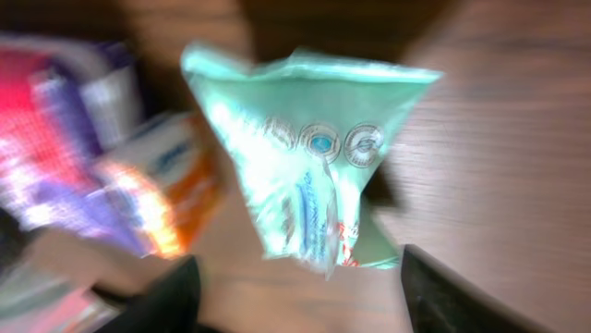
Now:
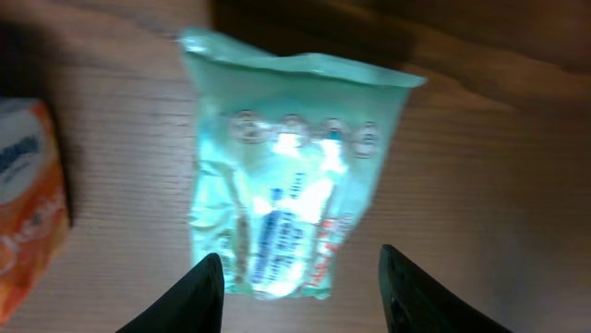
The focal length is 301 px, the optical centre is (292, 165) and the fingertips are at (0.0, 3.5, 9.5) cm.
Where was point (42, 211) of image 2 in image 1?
[199, 187]
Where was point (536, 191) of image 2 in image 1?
out of view
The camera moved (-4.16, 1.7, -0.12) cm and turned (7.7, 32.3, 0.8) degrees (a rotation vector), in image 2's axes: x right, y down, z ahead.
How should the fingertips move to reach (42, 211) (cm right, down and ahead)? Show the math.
Same point in image 1: (199, 187)
Lens distortion: small
With the camera's turn undone = (199, 187) rotated by (-7.7, -32.3, -0.8) degrees = (-66, 254)
Parallax in x = -66 - 42 = -108 px
Pixels from centre = -66 - 292 = -358 px
Depth = (focal length * move right - pixels from centre * move ahead) / parallax = (301 * (-4.16) - (-358) * (-0.12)) / (-108) = (-1252.16 - 42.96) / (-108) = -1295.12 / (-108) = 12.0 cm
Right of the camera ≈ -10.2 cm
Down from the camera ≈ 1.8 cm
Offset = (right, down, depth) - fingertips = (-10.2, 1.8, 12.0) - (0.0, 3.5, 9.5) = (-10.2, -1.7, 2.5) cm
Between the fingers? no
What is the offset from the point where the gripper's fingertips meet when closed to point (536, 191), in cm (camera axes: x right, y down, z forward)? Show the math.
Same point in image 1: out of view, so can't triangulate
Estimated depth ≈ 16.8 cm
Right of the camera ≈ 13.8 cm
Down from the camera ≈ 1.5 cm
Offset = (right, down, depth) - fingertips = (13.8, 1.5, 16.8) - (0.0, 3.5, 9.5) = (13.8, -2.0, 7.3) cm
Between the fingers? no
